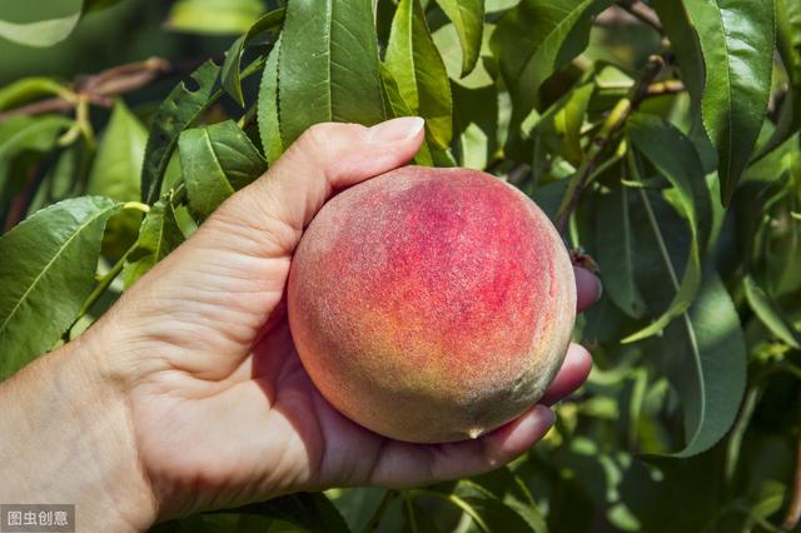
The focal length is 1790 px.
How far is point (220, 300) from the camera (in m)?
0.52
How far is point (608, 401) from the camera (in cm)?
78.3
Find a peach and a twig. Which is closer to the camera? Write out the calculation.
Peach: pixel (431, 304), depth ≈ 47.8 cm
Twig: pixel (606, 139), depth ≈ 58.7 cm
Comparison: 47.8 < 58.7
Answer: peach
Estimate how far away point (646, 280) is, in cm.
60.5
